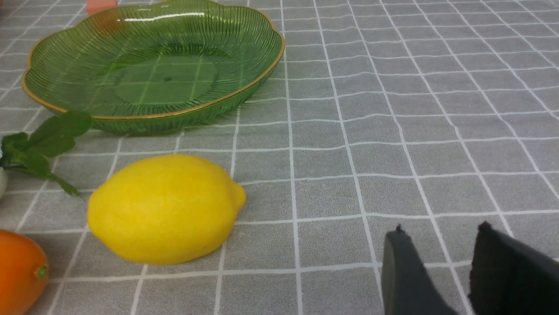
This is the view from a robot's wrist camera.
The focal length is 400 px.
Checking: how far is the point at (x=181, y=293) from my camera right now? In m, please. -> The depth of the point at (x=181, y=293) is 0.23 m.
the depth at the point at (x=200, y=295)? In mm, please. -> The point at (x=200, y=295) is at a depth of 232 mm.
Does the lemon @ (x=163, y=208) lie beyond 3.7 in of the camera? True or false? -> true
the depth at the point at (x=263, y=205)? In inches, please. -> The point at (x=263, y=205) lies at roughly 11 in from the camera.
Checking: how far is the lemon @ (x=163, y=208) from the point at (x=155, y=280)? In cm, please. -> The segment joining the lemon @ (x=163, y=208) and the point at (x=155, y=280) has a length of 5 cm.
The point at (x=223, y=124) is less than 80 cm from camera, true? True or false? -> true
